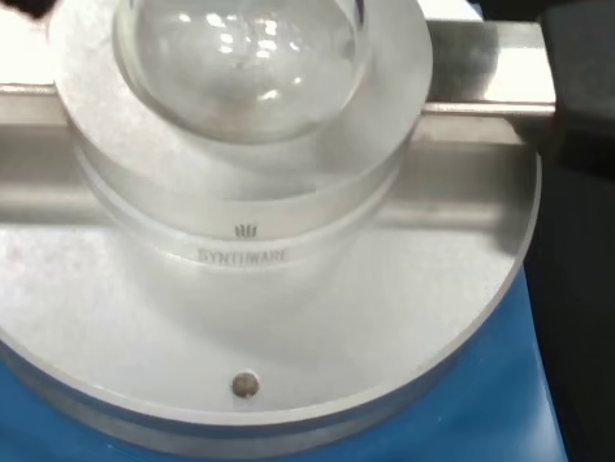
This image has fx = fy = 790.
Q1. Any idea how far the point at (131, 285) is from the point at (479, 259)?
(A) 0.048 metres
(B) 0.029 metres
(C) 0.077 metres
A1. C

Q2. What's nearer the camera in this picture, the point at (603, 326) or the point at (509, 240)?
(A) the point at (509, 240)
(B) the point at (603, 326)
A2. A

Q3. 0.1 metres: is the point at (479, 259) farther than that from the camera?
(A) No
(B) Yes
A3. B

